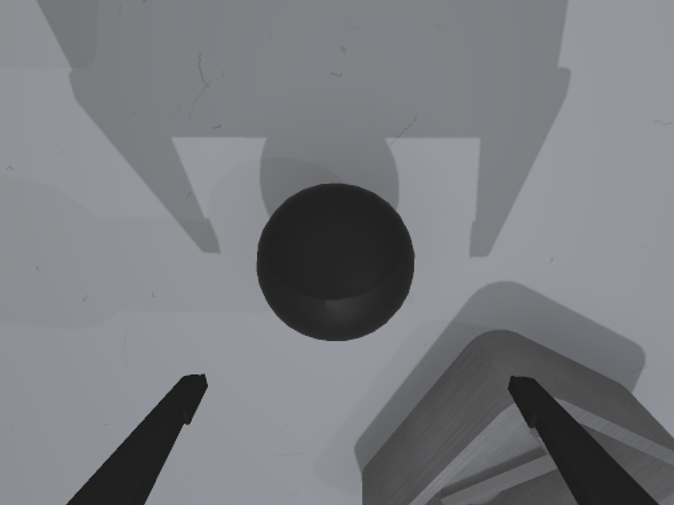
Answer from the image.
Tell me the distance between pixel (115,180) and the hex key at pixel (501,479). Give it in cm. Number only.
26
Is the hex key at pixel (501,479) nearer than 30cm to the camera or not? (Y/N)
Y
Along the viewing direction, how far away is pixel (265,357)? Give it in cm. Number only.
18
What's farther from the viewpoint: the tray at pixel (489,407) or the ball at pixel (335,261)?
tray
